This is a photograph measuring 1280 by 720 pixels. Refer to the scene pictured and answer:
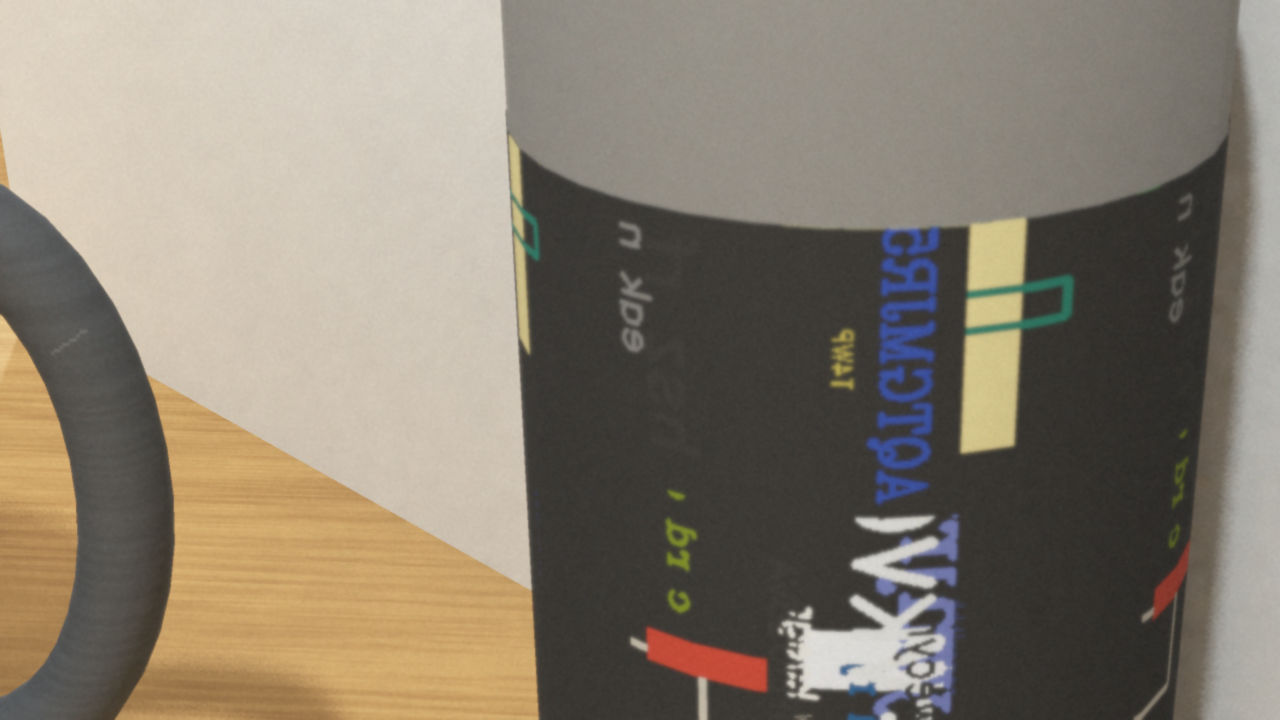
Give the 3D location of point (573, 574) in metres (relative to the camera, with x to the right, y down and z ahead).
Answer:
(-0.006, 0.019, 0.184)

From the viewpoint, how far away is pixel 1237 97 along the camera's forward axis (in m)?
0.193

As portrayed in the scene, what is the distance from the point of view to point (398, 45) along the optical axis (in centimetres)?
29.1

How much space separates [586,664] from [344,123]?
0.464ft

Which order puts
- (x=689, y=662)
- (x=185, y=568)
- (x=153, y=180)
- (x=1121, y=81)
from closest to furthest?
(x=1121, y=81)
(x=689, y=662)
(x=185, y=568)
(x=153, y=180)

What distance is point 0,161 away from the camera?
499 millimetres

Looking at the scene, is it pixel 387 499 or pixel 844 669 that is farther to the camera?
pixel 387 499

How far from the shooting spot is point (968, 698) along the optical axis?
173mm

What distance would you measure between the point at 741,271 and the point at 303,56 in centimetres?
16.6

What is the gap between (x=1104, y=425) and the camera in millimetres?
168

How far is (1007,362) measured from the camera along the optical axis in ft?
0.529

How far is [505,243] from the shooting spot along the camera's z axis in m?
0.286

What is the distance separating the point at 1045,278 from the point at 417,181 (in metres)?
0.153

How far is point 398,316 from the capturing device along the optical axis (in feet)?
1.024

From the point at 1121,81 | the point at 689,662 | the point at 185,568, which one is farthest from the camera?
the point at 185,568

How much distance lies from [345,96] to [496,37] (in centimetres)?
4.0

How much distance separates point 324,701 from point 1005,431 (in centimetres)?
14.4

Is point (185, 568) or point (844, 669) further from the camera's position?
point (185, 568)

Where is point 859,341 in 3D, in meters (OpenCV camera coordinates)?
(0.017, -0.001, 0.159)

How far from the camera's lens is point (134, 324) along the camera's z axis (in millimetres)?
380

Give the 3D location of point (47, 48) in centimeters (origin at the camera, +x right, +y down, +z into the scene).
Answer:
(-10.7, -5.6, 37.3)

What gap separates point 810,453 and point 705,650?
22mm
